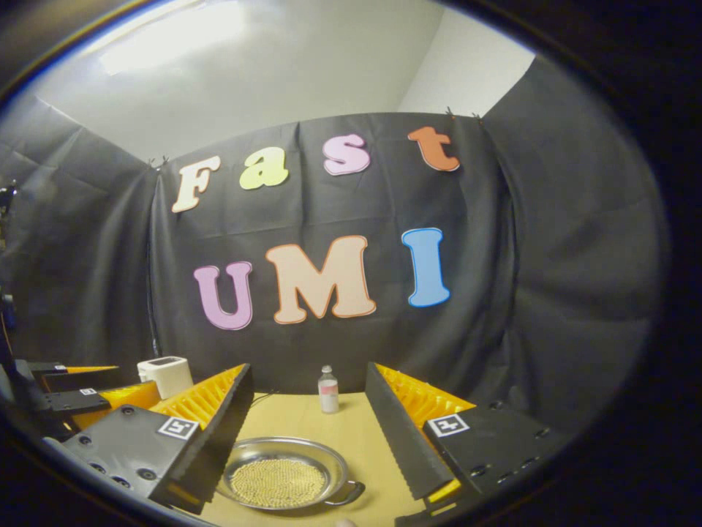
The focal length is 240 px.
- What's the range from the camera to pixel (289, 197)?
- approximately 35.7 in
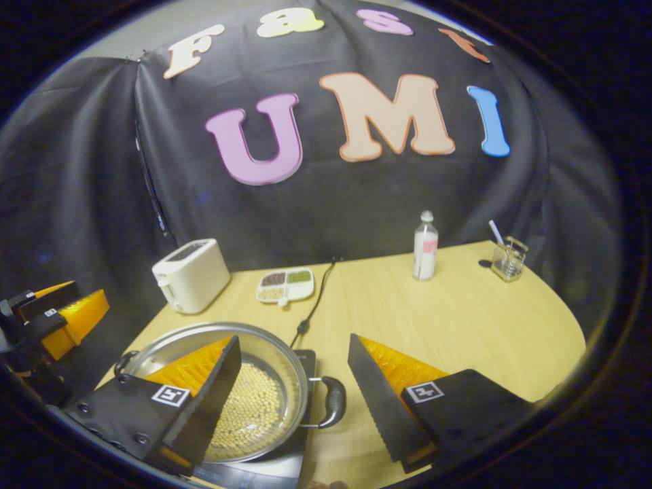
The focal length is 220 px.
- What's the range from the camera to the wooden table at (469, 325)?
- approximately 14.4 in
